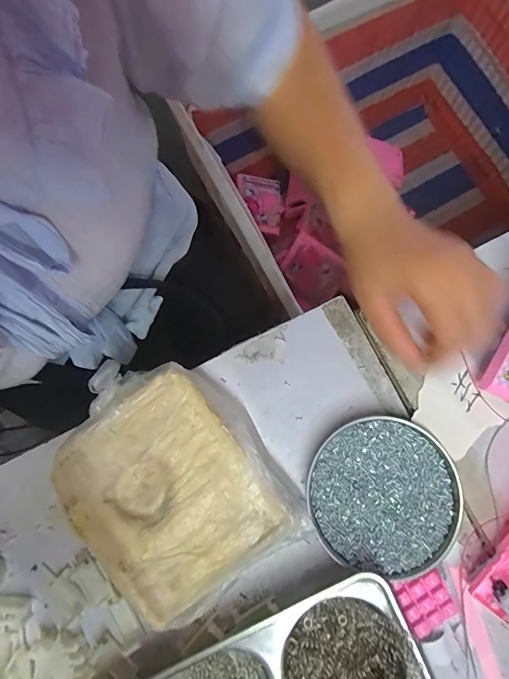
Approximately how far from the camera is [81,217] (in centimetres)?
26.2

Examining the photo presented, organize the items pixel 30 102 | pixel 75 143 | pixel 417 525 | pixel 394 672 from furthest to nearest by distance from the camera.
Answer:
pixel 417 525 > pixel 394 672 > pixel 75 143 > pixel 30 102

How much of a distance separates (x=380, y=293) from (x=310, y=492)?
0.202 metres

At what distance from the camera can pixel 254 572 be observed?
36.1 centimetres

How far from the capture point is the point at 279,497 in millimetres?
333

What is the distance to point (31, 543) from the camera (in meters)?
0.363

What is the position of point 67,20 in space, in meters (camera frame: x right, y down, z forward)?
(-0.090, -0.154, 0.182)

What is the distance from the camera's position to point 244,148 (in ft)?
3.368

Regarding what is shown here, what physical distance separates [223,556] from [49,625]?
6.80 inches

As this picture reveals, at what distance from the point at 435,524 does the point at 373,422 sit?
0.104 meters

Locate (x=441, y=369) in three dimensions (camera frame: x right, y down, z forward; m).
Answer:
(0.184, 0.029, 0.365)

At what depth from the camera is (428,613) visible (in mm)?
336

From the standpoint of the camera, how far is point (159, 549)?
0.335 meters

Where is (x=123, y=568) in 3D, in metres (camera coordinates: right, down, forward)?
(-0.110, 0.193, 0.325)

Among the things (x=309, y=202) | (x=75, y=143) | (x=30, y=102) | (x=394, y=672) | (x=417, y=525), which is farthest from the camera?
(x=309, y=202)

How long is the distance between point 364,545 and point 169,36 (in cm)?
41.8

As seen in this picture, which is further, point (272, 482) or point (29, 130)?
point (272, 482)

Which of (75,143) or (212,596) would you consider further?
(212,596)

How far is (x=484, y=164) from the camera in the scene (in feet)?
3.587

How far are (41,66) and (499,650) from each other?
1.793 ft

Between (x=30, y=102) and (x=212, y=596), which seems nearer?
(x=30, y=102)

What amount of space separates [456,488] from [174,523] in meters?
0.256

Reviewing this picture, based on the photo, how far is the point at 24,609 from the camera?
348mm
